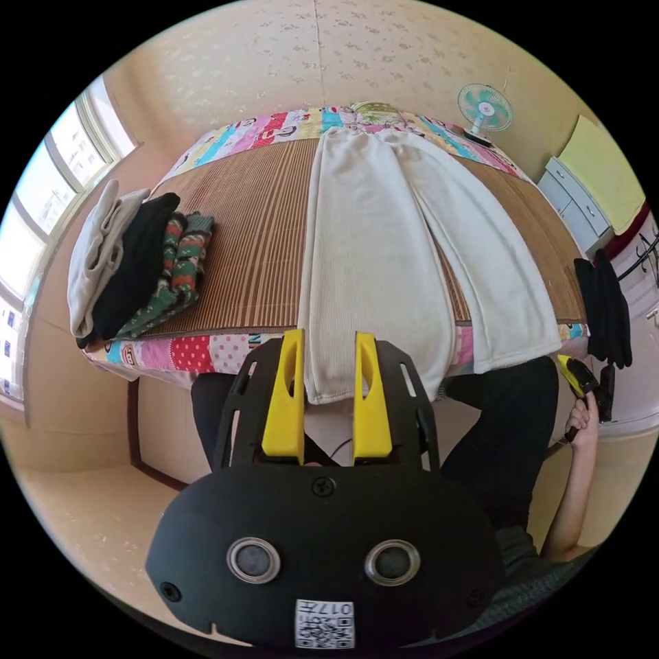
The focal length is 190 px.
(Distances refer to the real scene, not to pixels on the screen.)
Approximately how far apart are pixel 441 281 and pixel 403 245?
0.09 meters

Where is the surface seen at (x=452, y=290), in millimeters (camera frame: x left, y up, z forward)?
(-200, 77, 282)

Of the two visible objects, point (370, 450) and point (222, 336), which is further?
point (222, 336)

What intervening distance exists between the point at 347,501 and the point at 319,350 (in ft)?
0.77

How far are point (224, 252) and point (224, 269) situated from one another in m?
0.05

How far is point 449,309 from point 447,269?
3.47 inches

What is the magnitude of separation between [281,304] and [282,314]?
0.02 m

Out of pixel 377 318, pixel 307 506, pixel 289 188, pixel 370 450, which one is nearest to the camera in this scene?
pixel 307 506

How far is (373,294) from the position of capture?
0.939 feet

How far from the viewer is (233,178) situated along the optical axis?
0.44m

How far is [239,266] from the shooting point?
32.2cm

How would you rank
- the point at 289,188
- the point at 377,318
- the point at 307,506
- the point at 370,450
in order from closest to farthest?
1. the point at 307,506
2. the point at 370,450
3. the point at 377,318
4. the point at 289,188

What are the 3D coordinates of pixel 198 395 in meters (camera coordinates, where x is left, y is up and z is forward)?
(0.244, -0.106, 0.291)

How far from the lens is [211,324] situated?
28.6 centimetres

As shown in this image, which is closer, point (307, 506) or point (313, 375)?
point (307, 506)

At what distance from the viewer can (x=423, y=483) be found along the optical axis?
45 millimetres

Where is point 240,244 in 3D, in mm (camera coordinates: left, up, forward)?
(187, 188, 341)

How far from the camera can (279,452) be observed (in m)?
0.06

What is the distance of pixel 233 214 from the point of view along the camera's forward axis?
0.38m

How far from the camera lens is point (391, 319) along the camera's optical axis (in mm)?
273

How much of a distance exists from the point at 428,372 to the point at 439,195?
1.366ft

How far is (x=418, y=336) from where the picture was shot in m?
0.27

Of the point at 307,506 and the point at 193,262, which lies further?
the point at 193,262
